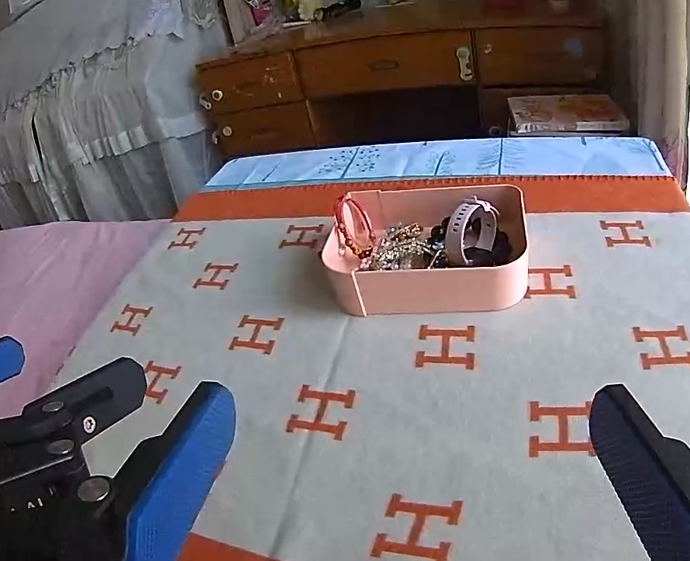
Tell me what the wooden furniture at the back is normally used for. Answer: It is normally used for storing things in its drawers and setting items on top.
Of the surface at (126, 175) and the surface at (665, 155), which sits deeper in the scene? Answer: the surface at (126, 175)
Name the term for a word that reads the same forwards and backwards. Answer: A palindrome
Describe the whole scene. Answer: A pink open container holding bracelets and other small accessories sits on a cream cover with an orange H pattern. Behind it are a strip of light blue fabric and a wooden piece of furniture with drawers, with pale ruffled fabric to the left. Parts of a gripper with blue and black fingers show in the foreground.
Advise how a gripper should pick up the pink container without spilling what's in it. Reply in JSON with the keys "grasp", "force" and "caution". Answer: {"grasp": "Hold a side wall from above, with one finger inside and one outside", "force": "gentle but firm", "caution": "Keep it level and lift slowly so the loose items stay inside"}
